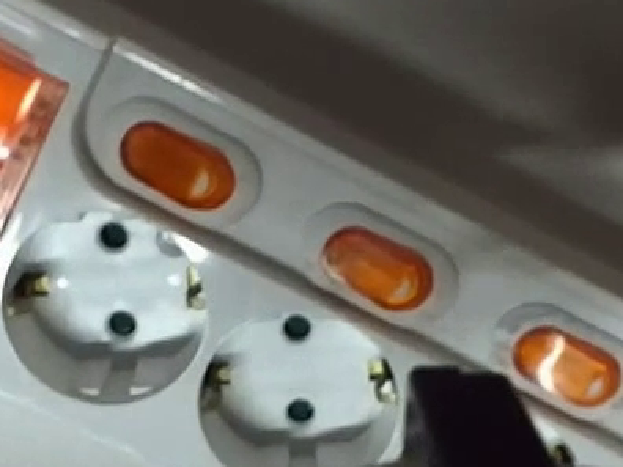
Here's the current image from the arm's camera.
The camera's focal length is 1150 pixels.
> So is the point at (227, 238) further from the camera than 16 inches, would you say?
No
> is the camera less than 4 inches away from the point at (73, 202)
No
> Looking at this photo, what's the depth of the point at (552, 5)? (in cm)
The point at (552, 5) lies at roughly 24.1 centimeters from the camera.
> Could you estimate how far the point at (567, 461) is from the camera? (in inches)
The camera is separated from the point at (567, 461) by 9.3 inches.
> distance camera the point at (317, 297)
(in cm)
From the lens, the point at (317, 297) is about 21.8 centimeters away.
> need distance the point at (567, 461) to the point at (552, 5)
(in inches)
The Euclidean distance from the point at (567, 461) to the point at (552, 5) measures 3.7 inches.
